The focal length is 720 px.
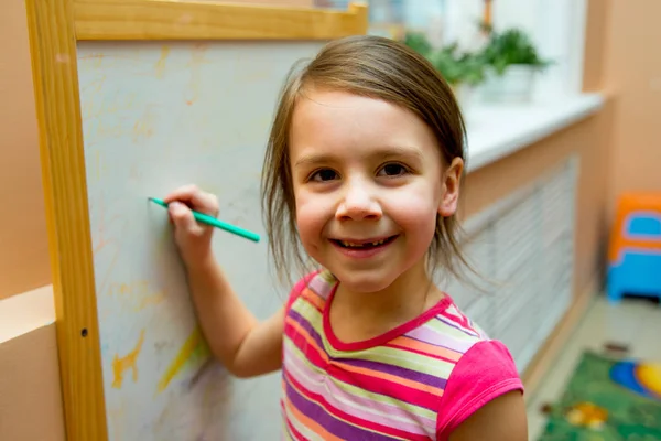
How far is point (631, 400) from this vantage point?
2037 mm

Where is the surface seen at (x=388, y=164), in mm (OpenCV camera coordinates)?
(56, -54, 692)

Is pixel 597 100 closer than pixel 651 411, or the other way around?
pixel 651 411

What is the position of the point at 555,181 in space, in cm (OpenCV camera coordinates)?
(69, -12, 220)

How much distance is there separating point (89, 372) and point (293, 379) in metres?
0.23

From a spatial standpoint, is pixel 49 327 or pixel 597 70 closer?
pixel 49 327

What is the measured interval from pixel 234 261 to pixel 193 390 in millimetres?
168

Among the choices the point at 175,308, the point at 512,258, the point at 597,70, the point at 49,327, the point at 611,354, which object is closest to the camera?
the point at 49,327

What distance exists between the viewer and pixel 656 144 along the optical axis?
2.83 m

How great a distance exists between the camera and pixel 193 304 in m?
0.87

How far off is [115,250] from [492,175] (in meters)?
1.10

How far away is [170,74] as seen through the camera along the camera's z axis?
775 mm

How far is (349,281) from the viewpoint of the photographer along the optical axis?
2.31 ft

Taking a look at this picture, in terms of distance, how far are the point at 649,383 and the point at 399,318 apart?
1.66 meters

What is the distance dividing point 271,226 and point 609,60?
7.93 feet

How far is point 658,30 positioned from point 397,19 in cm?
115

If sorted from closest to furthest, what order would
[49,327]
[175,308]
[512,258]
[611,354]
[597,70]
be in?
[49,327] < [175,308] < [512,258] < [611,354] < [597,70]

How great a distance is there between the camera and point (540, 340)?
2.14m

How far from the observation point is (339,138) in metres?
0.67

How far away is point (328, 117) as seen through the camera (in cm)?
68

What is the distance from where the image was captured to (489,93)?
2.45 metres

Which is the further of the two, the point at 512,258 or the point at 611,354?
the point at 611,354

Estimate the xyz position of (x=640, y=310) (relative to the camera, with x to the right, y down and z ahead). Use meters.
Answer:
(1.15, 0.33, 2.66)
